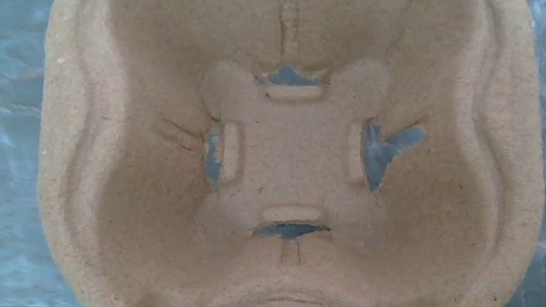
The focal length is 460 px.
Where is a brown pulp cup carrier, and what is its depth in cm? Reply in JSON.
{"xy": [232, 64], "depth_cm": 13.8}
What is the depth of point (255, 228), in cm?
13.7
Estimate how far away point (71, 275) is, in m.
0.09
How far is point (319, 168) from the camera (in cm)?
14.0
